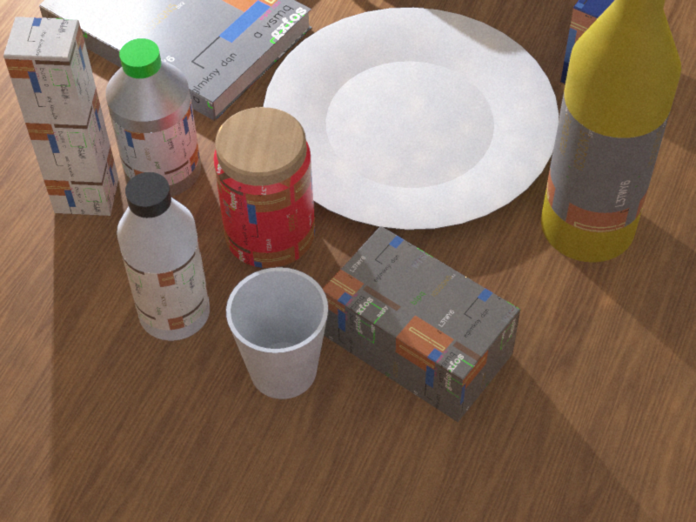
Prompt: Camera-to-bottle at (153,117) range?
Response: roughly 98.5 cm

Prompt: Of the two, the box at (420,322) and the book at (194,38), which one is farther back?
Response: the book

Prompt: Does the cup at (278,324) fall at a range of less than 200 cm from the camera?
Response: yes

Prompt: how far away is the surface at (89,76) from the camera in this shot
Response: roughly 96.2 cm

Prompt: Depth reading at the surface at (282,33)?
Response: roughly 113.8 cm

